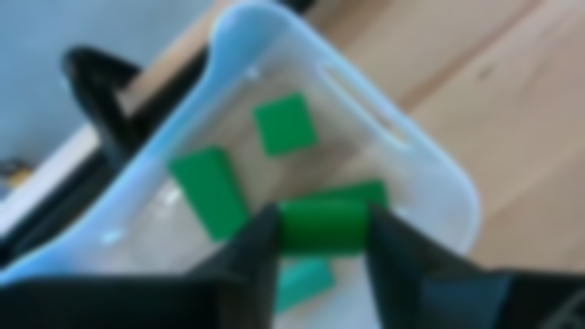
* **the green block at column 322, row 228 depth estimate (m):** 0.094
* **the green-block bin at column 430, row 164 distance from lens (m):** 0.197
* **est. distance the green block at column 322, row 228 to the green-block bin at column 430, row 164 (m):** 0.134
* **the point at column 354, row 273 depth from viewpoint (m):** 0.207
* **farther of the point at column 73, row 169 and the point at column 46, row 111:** point at column 46, row 111
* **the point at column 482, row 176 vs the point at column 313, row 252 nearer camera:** point at column 313, row 252
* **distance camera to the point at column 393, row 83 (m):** 0.196
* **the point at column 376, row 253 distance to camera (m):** 0.086
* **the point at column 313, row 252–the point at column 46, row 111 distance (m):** 1.491
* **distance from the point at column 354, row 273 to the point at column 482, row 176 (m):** 0.108
